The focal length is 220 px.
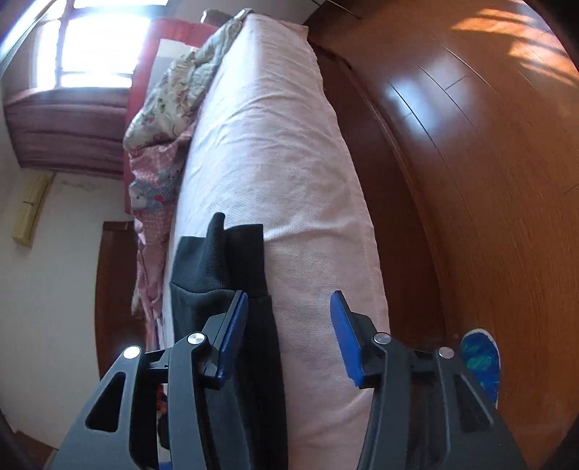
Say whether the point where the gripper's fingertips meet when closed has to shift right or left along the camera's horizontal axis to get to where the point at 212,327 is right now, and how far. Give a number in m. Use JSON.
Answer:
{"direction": "left", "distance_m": 0.035}

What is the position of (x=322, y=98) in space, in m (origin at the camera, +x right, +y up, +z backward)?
(0.054, 0.246, -0.322)

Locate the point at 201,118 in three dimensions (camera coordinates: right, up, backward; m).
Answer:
(-0.201, 0.279, -0.419)

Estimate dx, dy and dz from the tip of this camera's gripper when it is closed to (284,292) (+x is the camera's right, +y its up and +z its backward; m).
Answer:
(-0.006, -0.001, -0.034)

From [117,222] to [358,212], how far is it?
2.491 m

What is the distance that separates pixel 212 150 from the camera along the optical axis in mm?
267

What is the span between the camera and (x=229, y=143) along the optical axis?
22.9cm

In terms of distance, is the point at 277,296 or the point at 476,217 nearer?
the point at 277,296

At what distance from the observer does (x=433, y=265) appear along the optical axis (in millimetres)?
406

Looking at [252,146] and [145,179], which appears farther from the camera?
[145,179]

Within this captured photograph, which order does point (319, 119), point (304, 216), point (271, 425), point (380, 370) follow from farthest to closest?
1. point (319, 119)
2. point (304, 216)
3. point (271, 425)
4. point (380, 370)

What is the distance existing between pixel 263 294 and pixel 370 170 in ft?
1.605

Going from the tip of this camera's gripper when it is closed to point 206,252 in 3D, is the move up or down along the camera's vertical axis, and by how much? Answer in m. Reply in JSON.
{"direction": "up", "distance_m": 0.028}

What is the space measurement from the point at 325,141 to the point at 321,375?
0.248m

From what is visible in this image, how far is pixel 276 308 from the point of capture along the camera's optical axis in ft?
0.520

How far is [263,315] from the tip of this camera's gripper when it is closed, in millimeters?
29

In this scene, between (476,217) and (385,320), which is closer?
(385,320)

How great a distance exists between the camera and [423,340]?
0.391 m

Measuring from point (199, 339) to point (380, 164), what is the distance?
0.568 m

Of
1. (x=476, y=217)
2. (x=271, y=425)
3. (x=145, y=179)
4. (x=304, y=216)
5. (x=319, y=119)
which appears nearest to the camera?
(x=271, y=425)

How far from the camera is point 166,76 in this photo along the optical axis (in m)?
0.454

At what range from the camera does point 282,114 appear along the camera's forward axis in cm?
23.7

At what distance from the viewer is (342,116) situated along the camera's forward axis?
60.8cm

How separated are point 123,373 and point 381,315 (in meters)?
0.203

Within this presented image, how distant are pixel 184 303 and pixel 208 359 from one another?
0.119 metres

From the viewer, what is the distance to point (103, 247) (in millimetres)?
1678

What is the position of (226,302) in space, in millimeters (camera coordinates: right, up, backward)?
(-43, -41, -143)
